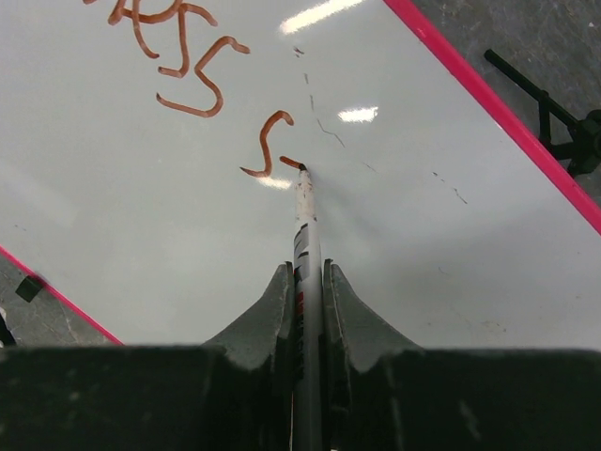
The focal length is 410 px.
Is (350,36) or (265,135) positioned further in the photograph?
(265,135)

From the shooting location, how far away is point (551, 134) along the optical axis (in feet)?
1.16

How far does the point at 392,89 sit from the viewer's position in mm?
152

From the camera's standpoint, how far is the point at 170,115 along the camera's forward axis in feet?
0.63

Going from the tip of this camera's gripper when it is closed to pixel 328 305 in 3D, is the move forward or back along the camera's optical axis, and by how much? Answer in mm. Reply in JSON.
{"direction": "back", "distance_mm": 50}

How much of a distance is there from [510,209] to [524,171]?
0.02m

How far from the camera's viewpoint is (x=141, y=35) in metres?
0.18

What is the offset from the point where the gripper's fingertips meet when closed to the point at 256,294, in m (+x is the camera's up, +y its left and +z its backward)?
(-0.022, 0.029, -0.084)

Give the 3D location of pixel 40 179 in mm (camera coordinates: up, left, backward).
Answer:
(27, 155, -247)

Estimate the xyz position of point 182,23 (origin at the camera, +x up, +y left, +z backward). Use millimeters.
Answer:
(83, 48, -168)

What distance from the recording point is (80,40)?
0.19 m

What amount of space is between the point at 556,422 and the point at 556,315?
0.574ft

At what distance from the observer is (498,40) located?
36.2 cm

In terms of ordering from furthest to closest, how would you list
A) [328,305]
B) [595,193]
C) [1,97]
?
1. [595,193]
2. [1,97]
3. [328,305]

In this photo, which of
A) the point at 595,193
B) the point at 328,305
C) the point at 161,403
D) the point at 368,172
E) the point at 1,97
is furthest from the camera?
the point at 595,193

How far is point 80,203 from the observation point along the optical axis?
24.6 cm

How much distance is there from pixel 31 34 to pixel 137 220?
102 mm

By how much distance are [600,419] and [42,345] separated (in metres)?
0.39

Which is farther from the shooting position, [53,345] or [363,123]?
[53,345]

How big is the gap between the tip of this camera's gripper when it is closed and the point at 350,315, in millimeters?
58

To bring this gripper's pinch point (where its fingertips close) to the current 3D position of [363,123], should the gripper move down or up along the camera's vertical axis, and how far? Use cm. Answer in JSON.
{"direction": "up", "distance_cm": 5.8}

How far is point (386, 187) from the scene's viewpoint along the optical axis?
0.17 meters

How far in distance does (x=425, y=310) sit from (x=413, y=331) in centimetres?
1.6

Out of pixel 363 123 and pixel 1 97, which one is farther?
pixel 1 97

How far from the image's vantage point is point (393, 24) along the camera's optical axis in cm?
14.1

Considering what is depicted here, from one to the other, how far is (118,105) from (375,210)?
133 millimetres

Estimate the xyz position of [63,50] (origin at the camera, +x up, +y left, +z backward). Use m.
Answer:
(0.083, 0.112, -0.195)
